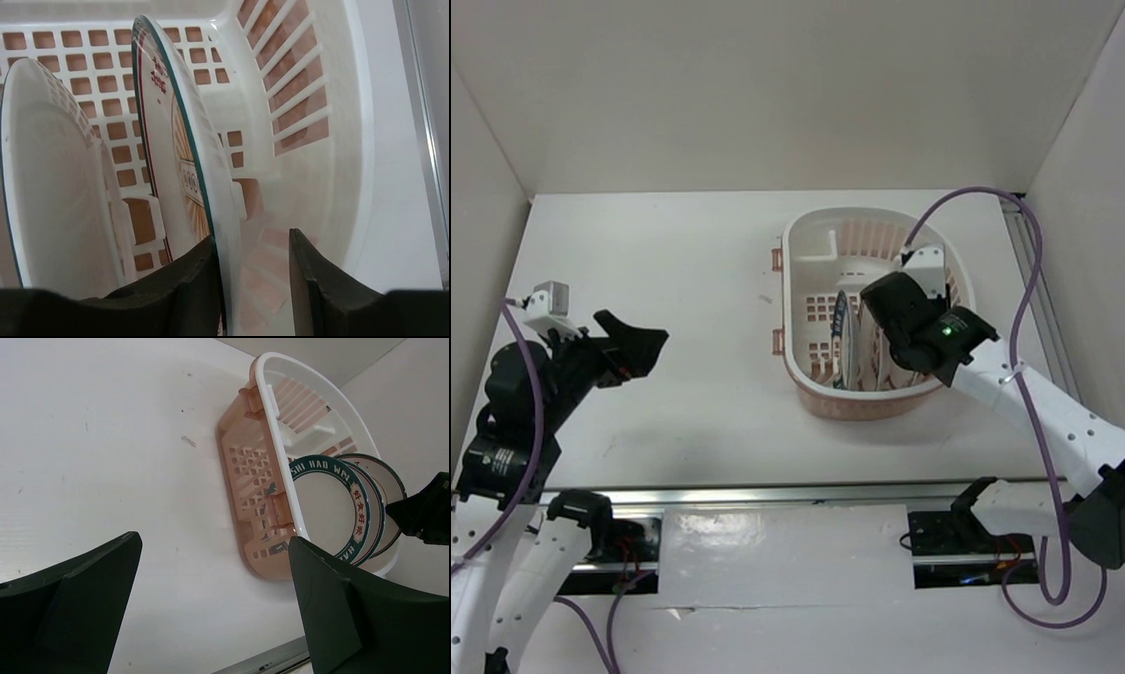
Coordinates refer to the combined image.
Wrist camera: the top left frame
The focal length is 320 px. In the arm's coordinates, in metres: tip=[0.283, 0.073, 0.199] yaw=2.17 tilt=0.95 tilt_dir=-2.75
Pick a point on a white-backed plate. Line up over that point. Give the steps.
White-backed plate: pixel (49, 189)
Spot straight below the gripper: (216, 223)
Offset right in the picture ≈ -0.081 m
Offset up in the picture ≈ 0.019 m
Picture right, in the arm's axes = (cos(yaw), sin(yaw)) = (cos(2.17), sin(2.17)) = (-0.564, 0.826)
Picture up, in the arm's axes = (-sin(yaw), cos(yaw)) = (-0.826, -0.564)
Move = offset right * picture right + offset up * picture up = -0.081 * (-0.564, 0.826) + 0.019 * (-0.826, -0.564) = (0.030, -0.078) m
Goal = tip + move = (0.283, 0.073) + (0.030, -0.078) = (0.313, -0.005) m
Length of the move = sqrt(0.030^2 + (-0.078)^2) = 0.084 m
Lined up to begin with (within 0.02 m)? 0.084 >= 0.02, so no
